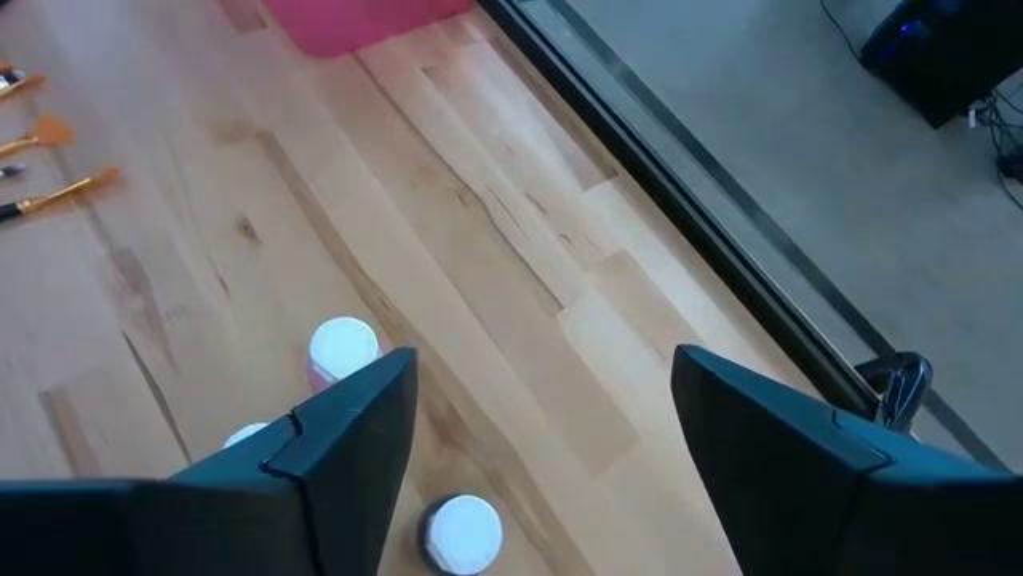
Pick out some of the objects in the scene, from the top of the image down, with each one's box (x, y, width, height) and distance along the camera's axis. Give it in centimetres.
black computer tower: [860, 0, 163, 128]; 196.9 cm
paint brush: [0, 115, 75, 43]; 32.5 cm
pink plastic container: [307, 317, 75, 77]; 20.9 cm
white-capped paint bottle: [417, 494, 87, 82]; 19.0 cm

